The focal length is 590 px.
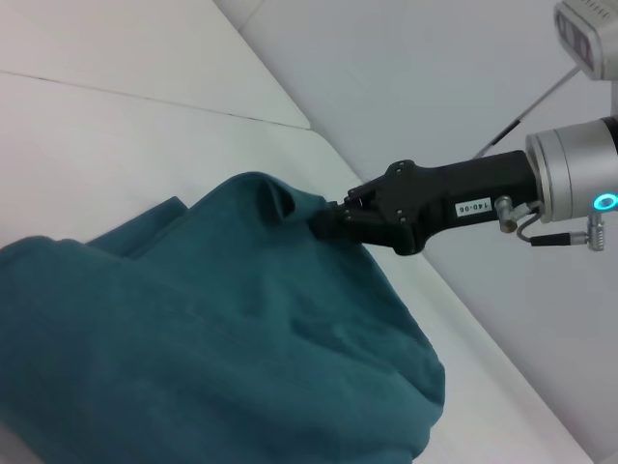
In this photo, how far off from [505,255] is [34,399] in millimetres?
609

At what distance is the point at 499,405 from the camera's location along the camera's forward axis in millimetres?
610

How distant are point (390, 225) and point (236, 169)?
0.605 feet

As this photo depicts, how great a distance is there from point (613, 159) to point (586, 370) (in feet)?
1.323

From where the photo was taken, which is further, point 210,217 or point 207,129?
point 207,129

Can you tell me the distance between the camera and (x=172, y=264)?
36.2cm

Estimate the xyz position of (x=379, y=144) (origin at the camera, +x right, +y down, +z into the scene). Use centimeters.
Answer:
(10.3, -12.2, 79.5)

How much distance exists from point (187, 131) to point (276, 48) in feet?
1.242

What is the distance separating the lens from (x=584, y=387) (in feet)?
2.308

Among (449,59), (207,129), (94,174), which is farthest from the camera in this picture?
(449,59)

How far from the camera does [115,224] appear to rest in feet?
1.205

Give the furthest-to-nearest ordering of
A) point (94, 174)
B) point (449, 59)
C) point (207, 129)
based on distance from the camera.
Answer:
point (449, 59) → point (207, 129) → point (94, 174)

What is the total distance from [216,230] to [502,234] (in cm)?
44.2

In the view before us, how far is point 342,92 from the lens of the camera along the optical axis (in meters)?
0.814

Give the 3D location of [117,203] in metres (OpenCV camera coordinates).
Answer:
(-0.120, -0.020, 0.383)

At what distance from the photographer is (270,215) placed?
44.9 centimetres

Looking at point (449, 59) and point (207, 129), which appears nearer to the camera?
point (207, 129)

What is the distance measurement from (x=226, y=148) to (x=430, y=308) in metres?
0.288

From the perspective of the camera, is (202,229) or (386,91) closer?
(202,229)

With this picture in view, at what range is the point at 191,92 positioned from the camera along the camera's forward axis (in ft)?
1.952

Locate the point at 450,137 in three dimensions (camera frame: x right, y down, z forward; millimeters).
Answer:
(188, -124, 750)

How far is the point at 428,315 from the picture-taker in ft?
2.096

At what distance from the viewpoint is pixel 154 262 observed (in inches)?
13.90
